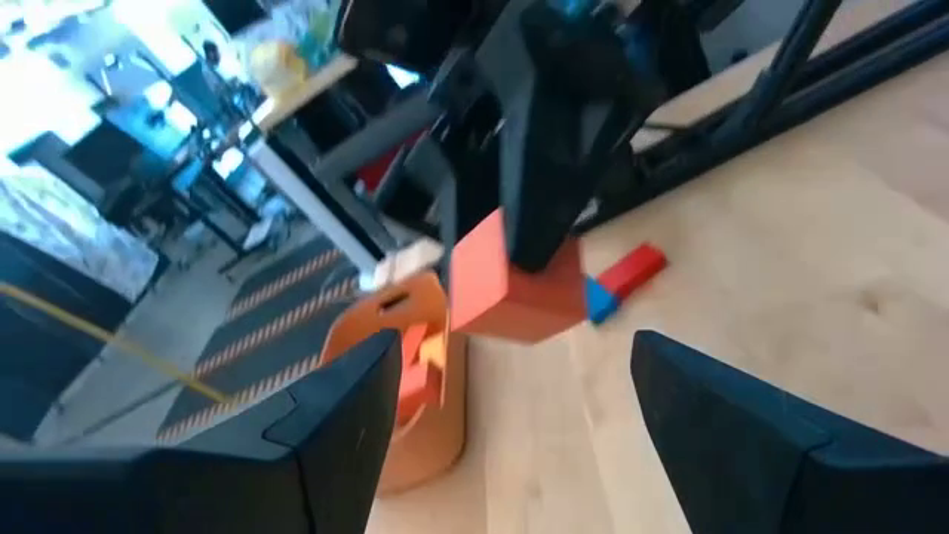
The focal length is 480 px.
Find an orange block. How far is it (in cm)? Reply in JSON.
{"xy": [515, 304], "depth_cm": 13.3}
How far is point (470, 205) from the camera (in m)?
0.176
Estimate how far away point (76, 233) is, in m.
4.080
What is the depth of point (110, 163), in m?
3.559
